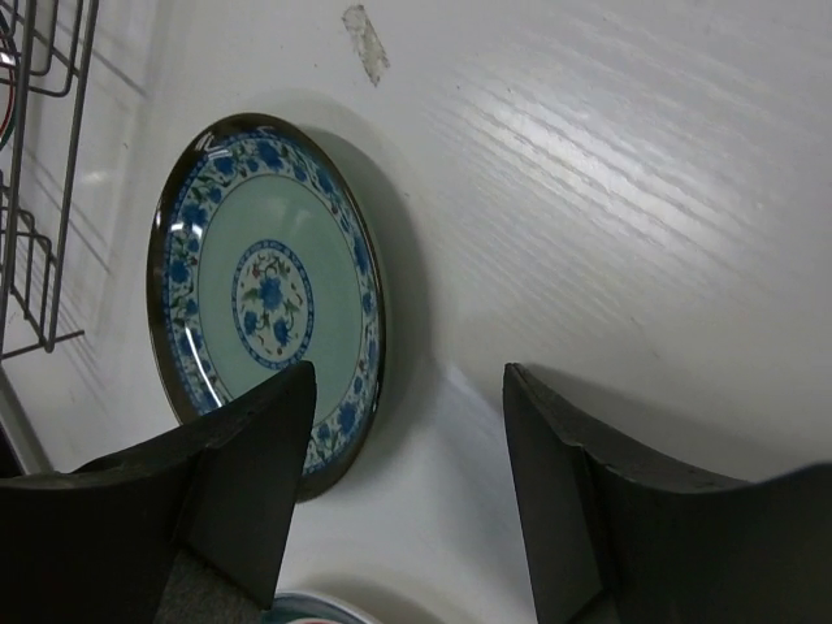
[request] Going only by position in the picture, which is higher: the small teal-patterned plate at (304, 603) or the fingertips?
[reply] the fingertips
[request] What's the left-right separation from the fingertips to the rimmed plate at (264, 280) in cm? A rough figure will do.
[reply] 6 left
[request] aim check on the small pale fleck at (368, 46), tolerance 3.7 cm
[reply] no
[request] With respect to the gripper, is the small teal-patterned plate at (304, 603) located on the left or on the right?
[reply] left
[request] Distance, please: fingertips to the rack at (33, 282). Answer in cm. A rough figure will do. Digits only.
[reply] 38
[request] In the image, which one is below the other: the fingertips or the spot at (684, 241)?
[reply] the fingertips
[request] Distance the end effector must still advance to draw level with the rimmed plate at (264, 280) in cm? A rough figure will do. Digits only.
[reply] 6
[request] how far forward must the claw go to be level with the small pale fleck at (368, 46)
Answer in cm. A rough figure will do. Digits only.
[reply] 10
